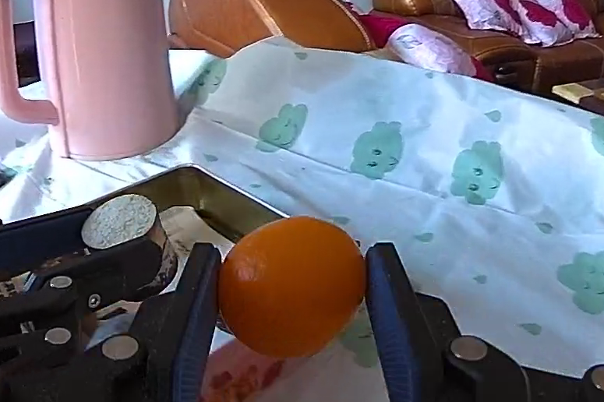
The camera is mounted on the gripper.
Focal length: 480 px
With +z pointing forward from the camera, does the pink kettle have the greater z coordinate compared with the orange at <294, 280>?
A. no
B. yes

B. yes

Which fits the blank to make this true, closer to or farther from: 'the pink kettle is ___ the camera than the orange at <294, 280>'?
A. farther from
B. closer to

A. farther from

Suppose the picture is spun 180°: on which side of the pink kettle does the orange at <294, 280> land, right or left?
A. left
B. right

A. left

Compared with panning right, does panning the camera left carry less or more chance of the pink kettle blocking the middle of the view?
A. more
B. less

A. more

